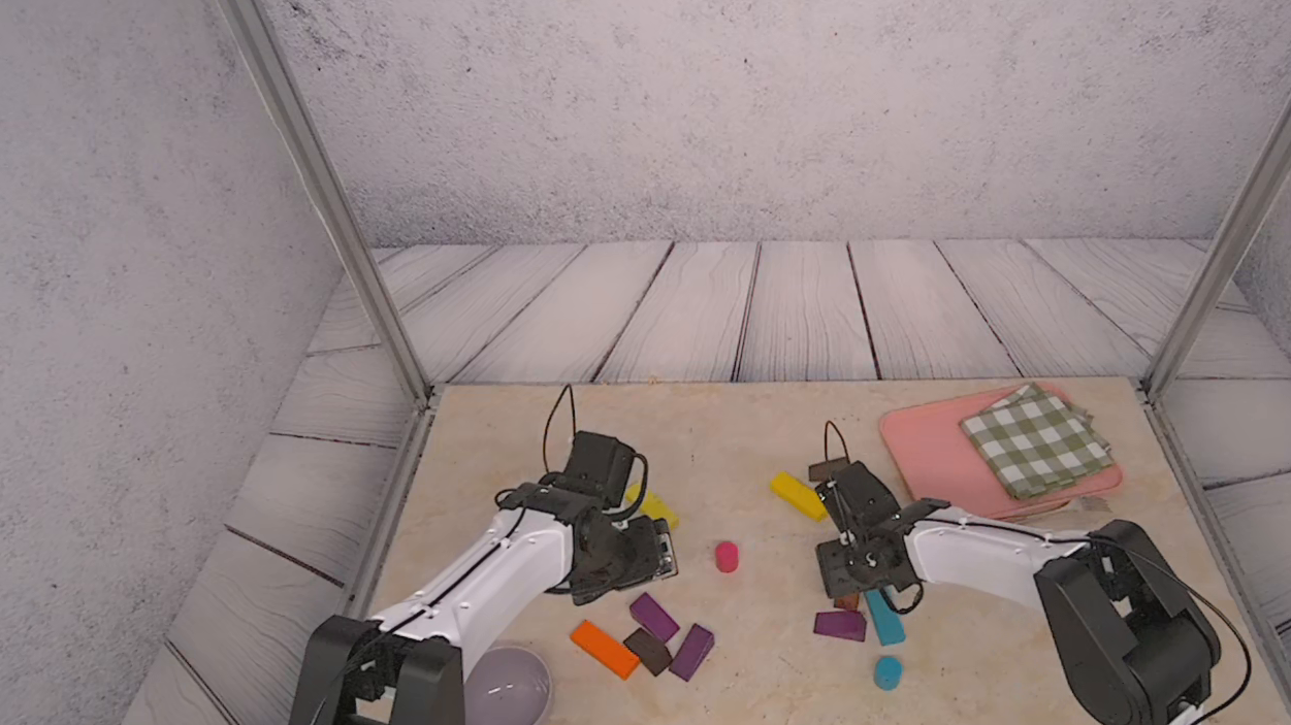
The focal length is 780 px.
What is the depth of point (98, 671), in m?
0.652
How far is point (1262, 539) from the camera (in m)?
1.032
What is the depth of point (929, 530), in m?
0.712
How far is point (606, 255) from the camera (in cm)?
109.4
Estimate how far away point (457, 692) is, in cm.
47.4
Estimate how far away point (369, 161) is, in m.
0.988
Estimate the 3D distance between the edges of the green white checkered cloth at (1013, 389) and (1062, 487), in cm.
17.8
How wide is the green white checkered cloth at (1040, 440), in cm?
18.1
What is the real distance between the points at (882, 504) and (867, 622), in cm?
22.2
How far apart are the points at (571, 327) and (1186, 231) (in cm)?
88.9
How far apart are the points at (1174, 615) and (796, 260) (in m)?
0.713
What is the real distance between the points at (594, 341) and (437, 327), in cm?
23.8
